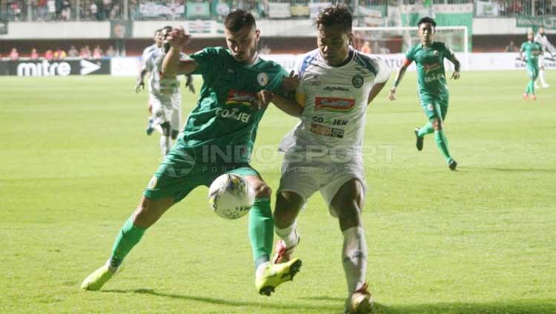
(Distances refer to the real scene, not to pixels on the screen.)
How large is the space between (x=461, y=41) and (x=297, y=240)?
43497mm

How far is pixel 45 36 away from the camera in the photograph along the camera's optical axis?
55.5m

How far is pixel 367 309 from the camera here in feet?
17.5

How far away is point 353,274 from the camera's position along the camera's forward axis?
5.45 meters

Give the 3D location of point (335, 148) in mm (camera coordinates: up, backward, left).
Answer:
(66, -6215, -429)

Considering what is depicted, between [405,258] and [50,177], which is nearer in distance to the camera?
[405,258]

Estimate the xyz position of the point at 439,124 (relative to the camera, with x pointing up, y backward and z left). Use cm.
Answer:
(54, -1386, -270)

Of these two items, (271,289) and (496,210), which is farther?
(496,210)

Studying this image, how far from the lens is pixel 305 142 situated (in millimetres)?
6355

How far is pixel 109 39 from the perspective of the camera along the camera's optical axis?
5725 cm

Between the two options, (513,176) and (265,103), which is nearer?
(265,103)

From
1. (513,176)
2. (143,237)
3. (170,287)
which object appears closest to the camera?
(170,287)

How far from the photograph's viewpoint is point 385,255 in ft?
24.6

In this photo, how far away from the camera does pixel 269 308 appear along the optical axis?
5.87 metres

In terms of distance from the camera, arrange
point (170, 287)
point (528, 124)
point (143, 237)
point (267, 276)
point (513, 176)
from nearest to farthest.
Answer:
1. point (267, 276)
2. point (170, 287)
3. point (143, 237)
4. point (513, 176)
5. point (528, 124)

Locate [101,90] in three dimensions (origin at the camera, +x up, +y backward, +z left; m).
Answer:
(2.83, -35.66, 7.55)

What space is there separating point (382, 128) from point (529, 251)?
42.3 feet

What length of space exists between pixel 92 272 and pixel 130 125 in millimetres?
15157

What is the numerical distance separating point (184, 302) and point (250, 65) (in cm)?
181

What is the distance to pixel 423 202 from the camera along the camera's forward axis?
10469mm

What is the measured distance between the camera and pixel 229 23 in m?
5.90

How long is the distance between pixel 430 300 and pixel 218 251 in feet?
8.00

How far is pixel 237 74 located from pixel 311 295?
1.73 m
